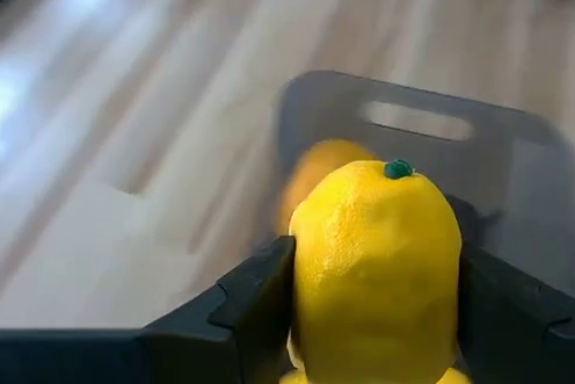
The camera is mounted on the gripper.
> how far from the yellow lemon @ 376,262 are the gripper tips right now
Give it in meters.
Approximately 0.026 m.
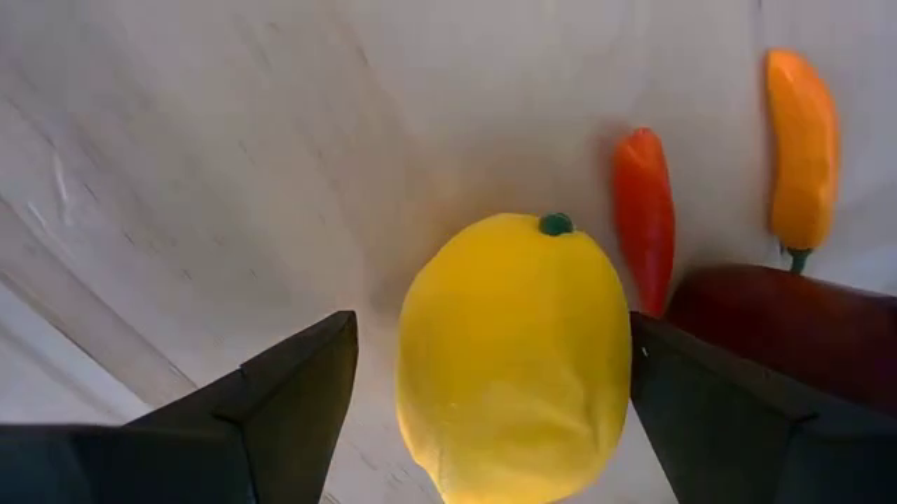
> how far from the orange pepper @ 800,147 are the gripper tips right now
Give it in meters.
Approximately 0.101 m.
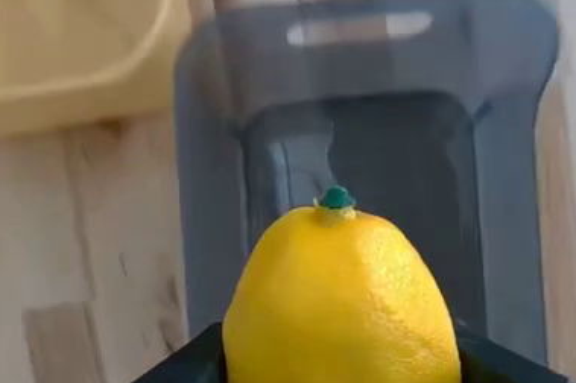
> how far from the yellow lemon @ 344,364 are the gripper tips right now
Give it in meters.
Approximately 0.028 m.
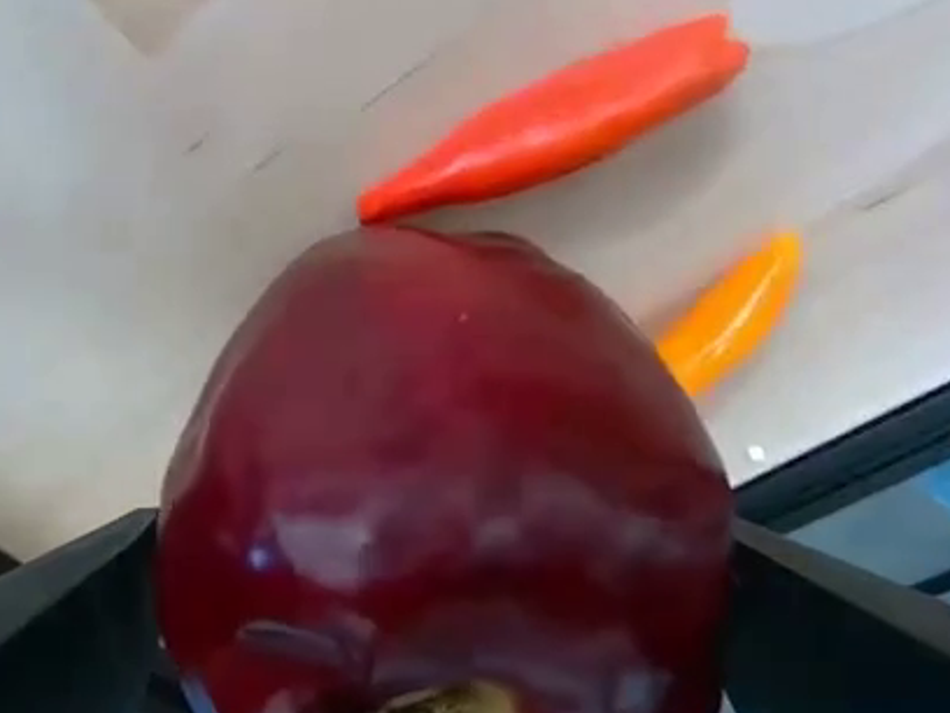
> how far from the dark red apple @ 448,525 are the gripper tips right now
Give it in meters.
Approximately 0.038 m.
